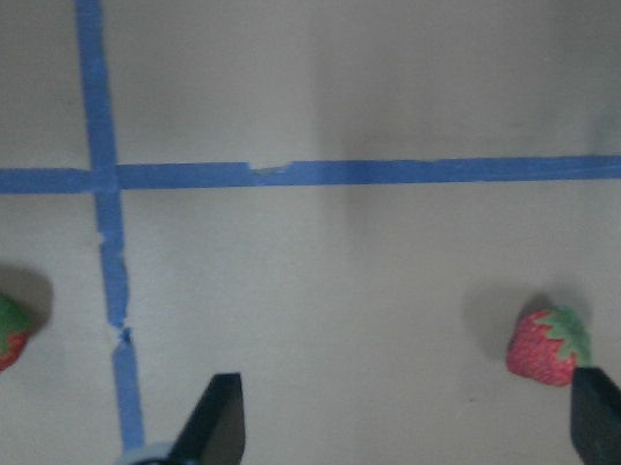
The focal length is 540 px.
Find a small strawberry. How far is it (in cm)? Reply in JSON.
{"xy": [550, 343], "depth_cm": 21.3}
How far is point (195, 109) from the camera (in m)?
0.20
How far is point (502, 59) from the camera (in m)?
0.21
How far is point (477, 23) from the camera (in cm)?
20.4
